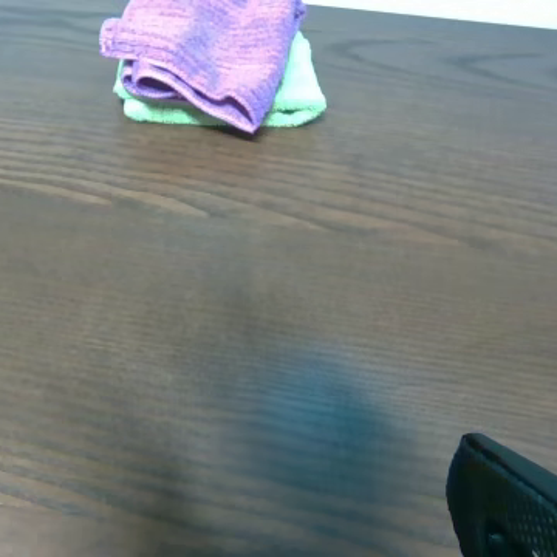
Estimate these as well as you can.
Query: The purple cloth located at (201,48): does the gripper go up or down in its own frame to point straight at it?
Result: Up.
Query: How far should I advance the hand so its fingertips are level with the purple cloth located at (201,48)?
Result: ~32 cm.
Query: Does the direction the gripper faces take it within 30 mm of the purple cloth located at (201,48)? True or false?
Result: False.
